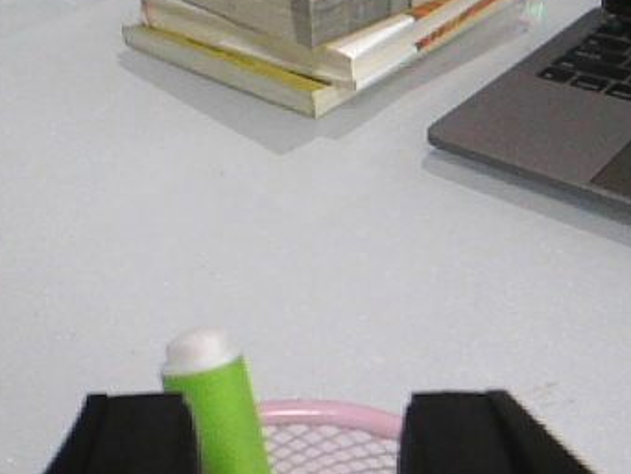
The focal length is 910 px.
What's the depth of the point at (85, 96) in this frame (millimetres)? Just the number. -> 505
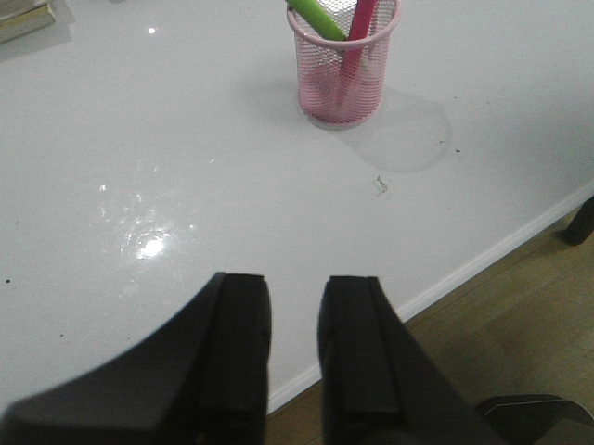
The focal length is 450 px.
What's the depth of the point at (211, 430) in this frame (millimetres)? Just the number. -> 74
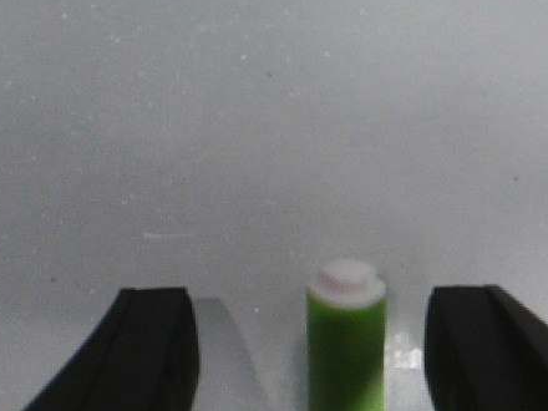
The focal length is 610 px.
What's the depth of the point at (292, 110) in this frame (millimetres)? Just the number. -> 121
